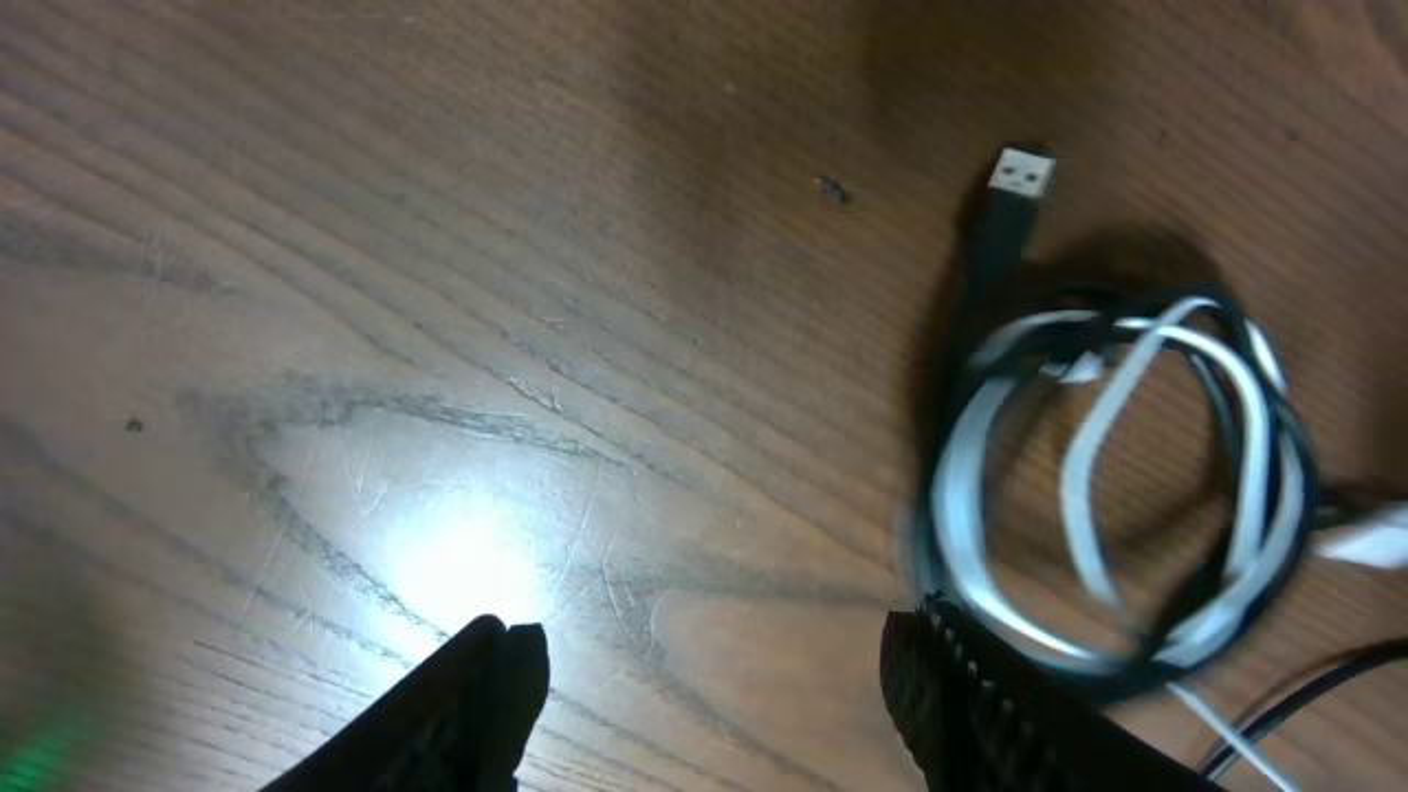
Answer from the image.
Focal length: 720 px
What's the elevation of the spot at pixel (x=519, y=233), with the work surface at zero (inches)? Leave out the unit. 0.0
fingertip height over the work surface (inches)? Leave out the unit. 4.1
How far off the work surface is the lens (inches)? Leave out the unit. 7.3
